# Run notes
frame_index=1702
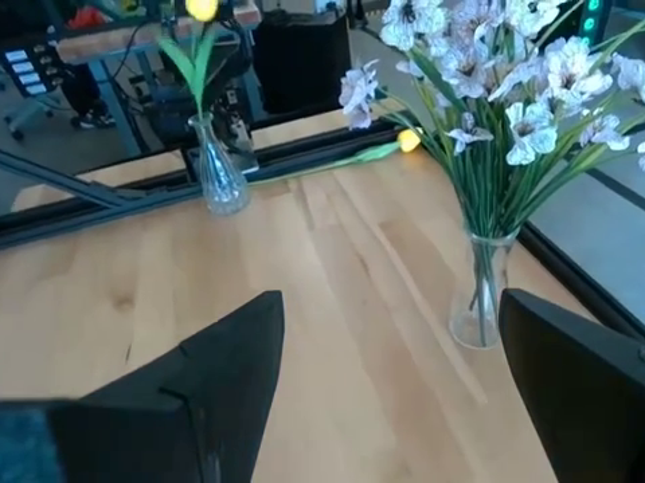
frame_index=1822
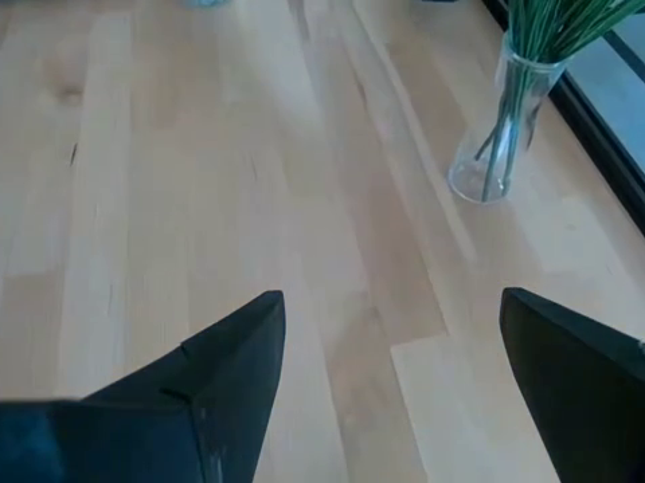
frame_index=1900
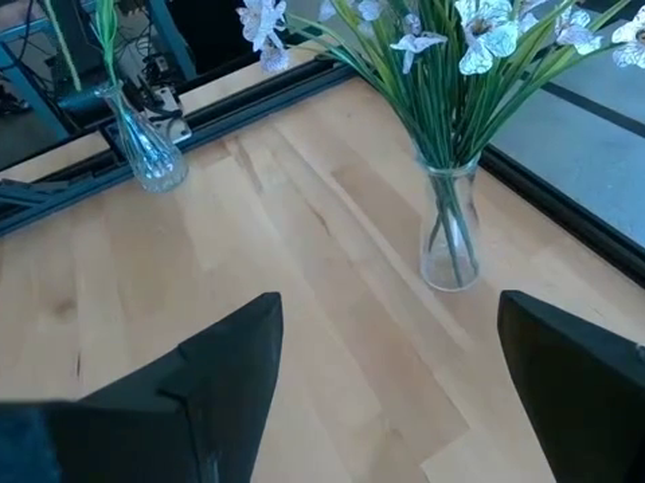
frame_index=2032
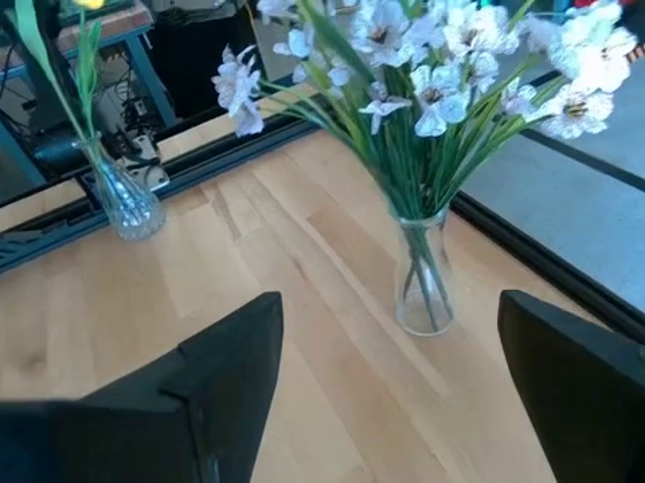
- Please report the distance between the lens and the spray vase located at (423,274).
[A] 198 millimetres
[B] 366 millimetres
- B
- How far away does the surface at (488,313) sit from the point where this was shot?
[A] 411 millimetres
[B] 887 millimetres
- A
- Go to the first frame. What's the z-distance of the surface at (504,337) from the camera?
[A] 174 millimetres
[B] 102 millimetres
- B
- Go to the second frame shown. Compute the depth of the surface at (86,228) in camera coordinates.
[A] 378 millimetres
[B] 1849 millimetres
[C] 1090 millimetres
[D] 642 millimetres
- A
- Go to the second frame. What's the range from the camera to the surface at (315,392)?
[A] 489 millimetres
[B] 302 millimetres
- B
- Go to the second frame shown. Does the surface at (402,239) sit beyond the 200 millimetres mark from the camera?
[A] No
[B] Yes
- B
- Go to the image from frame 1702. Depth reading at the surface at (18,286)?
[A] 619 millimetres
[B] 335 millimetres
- A
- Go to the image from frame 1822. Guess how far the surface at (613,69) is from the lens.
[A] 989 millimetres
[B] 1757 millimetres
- B
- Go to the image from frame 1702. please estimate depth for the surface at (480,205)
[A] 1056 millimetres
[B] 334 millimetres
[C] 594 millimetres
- B
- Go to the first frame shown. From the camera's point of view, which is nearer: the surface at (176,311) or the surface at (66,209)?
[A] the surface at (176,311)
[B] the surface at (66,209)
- A
